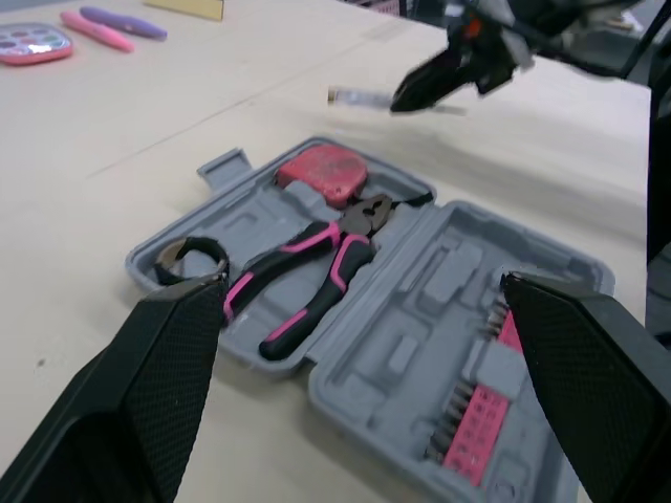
**Please compute the straight-line distance between the spot at pixel [484, 340] and the spot at pixel [641, 282]. I need it in cm. Just the number.**
15.1

**What's the depth to the spot at pixel [641, 282] (cm)? Just the number.**
28.7

**What is the Euclidean distance between the spot at pixel [43, 67] and the spot at pixel [92, 320] (cm)? Just the number.**
39.2

**Depth-wise, which is further back, the spot at pixel [502, 78] or the spot at pixel [62, 373]?**
spot at pixel [502, 78]

**Say which is more distant from the camera: the spot at pixel [193, 326] or the spot at pixel [43, 67].**
spot at pixel [43, 67]

**Tell me if the spot at pixel [92, 320] is beyond 53cm from the camera. Reply YES or NO.**
NO

